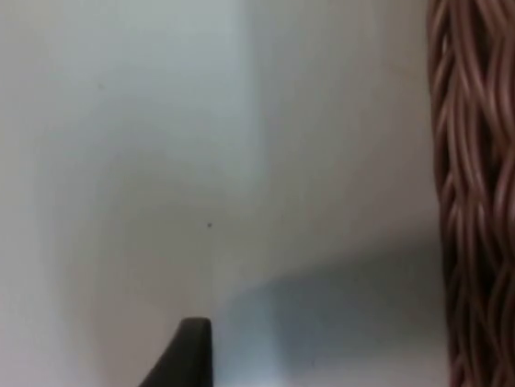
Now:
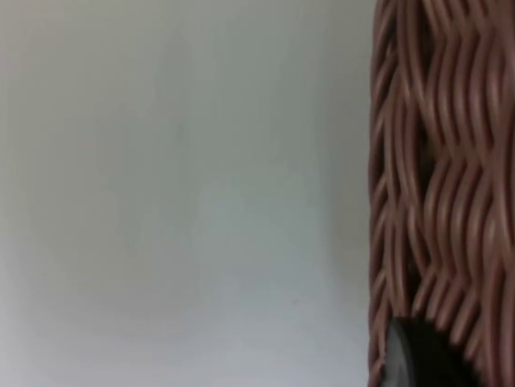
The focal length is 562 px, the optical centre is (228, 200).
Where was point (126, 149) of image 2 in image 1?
out of view
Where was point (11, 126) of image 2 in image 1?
out of view
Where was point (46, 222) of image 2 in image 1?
out of view
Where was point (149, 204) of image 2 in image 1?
out of view
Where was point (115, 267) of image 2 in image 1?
out of view
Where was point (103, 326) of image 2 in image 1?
out of view
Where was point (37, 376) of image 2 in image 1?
out of view
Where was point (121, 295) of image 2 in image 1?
out of view
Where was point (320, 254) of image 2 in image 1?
out of view
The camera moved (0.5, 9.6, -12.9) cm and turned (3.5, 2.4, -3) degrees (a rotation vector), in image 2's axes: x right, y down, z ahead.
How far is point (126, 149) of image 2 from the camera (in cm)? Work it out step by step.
In image 1: out of view, so can't triangulate
Depth: about 24.5 cm
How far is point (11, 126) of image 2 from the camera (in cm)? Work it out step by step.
In image 1: out of view, so can't triangulate
Depth: about 22.8 cm
